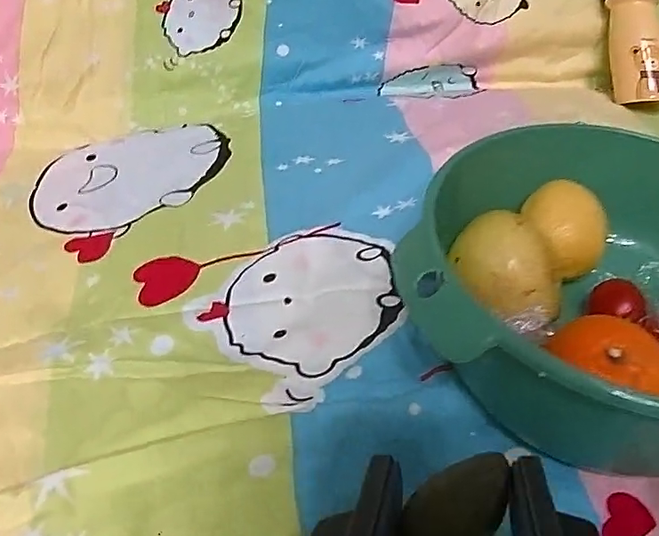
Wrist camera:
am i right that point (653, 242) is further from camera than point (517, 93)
No
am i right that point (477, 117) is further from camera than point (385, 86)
No
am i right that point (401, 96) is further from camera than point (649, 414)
Yes
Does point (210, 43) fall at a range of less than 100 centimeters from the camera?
Yes
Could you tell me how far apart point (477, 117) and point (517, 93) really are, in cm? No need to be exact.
It comes to 9 centimeters.
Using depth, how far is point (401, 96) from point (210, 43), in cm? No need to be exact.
Roughly 19 centimeters in a straight line.
